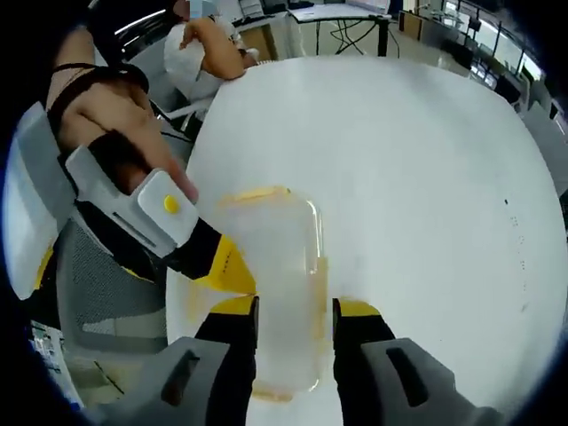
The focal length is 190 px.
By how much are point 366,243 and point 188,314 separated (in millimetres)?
249

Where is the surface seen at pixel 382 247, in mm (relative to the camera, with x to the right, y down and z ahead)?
(108, 36, 199)

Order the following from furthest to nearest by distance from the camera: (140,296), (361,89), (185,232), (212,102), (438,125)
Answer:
(212,102) → (361,89) → (438,125) → (140,296) → (185,232)

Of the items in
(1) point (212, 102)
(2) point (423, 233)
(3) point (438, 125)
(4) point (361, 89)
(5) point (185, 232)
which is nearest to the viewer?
(5) point (185, 232)

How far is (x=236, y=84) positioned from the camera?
39.6cm

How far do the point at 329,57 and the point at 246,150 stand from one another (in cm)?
41.3

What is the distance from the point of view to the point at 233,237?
9.24 inches

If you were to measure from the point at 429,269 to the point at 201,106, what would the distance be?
0.755m

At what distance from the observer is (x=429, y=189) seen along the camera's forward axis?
21.1cm

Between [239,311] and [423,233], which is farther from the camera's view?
[423,233]

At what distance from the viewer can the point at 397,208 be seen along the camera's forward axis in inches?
8.33

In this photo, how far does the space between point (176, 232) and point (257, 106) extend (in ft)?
1.143

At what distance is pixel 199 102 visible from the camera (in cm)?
56.1

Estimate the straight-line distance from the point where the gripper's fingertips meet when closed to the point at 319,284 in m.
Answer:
0.075

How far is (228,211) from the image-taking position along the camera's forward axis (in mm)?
250

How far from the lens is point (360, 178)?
234 mm

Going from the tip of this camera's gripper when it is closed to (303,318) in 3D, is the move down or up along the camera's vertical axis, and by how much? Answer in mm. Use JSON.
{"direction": "down", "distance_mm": 57}

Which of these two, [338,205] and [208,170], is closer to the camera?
[338,205]

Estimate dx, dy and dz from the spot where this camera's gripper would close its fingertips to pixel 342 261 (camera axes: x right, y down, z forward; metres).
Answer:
(0.047, -0.005, 0.074)

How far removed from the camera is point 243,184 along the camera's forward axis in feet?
0.861

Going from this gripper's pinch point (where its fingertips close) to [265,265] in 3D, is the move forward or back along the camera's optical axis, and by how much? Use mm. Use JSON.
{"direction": "forward", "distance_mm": 87}

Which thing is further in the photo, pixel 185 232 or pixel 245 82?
pixel 245 82

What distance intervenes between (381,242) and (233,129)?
12.19 inches

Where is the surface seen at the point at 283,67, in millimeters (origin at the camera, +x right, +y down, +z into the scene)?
(-18, -408, 396)

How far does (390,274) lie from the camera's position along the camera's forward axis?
0.608 feet

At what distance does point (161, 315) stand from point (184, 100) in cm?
80.6

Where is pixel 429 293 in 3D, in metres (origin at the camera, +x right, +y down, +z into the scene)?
(0.168, 0.093, 0.166)
